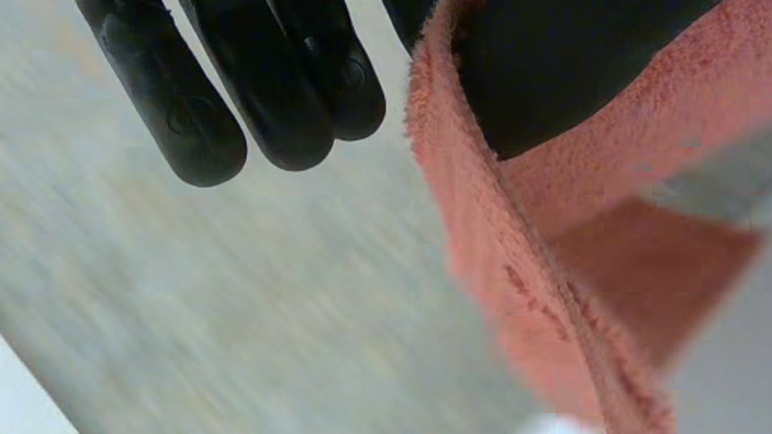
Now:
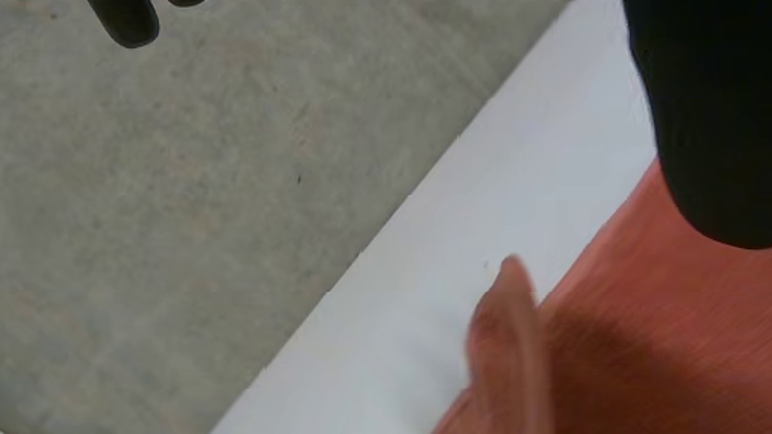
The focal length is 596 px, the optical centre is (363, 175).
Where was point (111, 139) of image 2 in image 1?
[313, 258]
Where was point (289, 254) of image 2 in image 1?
[470, 402]
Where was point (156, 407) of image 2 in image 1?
out of view
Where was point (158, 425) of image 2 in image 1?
out of view
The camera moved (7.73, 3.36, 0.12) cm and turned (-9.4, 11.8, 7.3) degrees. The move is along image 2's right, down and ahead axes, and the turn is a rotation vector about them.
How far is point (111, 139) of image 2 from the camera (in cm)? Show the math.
Same point in image 1: (313, 258)
Lens distortion: small
With the camera's turn undone = (313, 258) rotated by (9.4, -11.8, -7.3) degrees = (192, 175)
Parallax in x = 192 - 111 = 81 px
Pixels from centre = 192 - 363 = -171 px
Depth = (focal length · move right - pixels from centre · move ahead) / parallax = (596 · 7.73 - (-171) · 0.12) / 81 = (4607.08 - (-20.52)) / 81 = 4627.6 / 81 = 57.1 cm
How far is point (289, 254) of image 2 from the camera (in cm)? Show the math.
Same point in image 1: (470, 402)
Lens distortion: small
With the camera's turn undone = (470, 402) rotated by (9.4, -11.8, -7.3) degrees = (364, 286)
Parallax in x = 364 - 289 = 75 px
Pixels from centre = 364 - 363 = 1 px
Depth = (focal length · move right - pixels from centre · move ahead) / parallax = (596 · 7.73 - 1 · 0.12) / 75 = (4607.08 - 0.12) / 75 = 4606.96 / 75 = 61.4 cm
